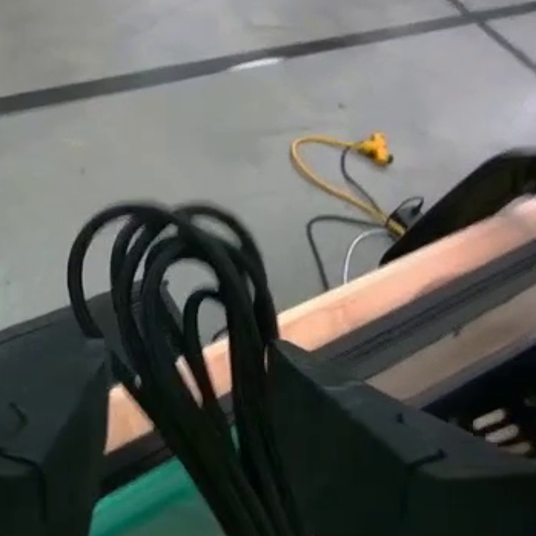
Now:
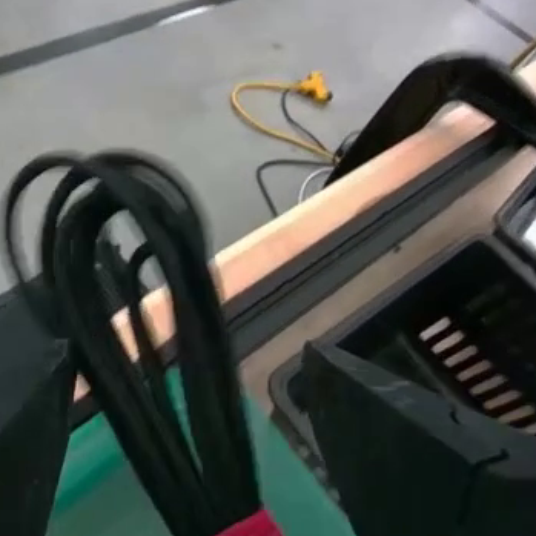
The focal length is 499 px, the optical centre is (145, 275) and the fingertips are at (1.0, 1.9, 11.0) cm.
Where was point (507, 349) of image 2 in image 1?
out of view
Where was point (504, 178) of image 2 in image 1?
out of view
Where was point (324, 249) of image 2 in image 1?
[386, 325]
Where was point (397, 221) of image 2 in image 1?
[461, 306]
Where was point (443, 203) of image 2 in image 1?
[509, 293]
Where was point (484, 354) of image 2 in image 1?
out of view
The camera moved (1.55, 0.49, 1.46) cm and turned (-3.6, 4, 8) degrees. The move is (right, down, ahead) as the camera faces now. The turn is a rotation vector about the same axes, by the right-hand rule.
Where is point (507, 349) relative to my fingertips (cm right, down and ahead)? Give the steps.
Same point in image 1: out of view, so can't triangulate
Estimated depth ~ 18.5 cm
Right of the camera ~ 13.6 cm
Down from the camera ~ 2.8 cm
Offset = (right, down, depth) - fingertips = (13.6, 2.8, 18.5) - (1.0, 1.9, 11.0) = (12.6, 0.9, 7.5) cm
Between the fingers? no
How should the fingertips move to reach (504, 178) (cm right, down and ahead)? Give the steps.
Same point in image 1: out of view, so can't triangulate
Estimated depth ~ 25.0 cm
Right of the camera ~ 18.2 cm
Down from the camera ~ -4.9 cm
Offset = (right, down, depth) - fingertips = (18.2, -4.9, 25.0) - (1.0, 1.9, 11.0) = (17.2, -6.8, 14.0) cm
Between the fingers? no
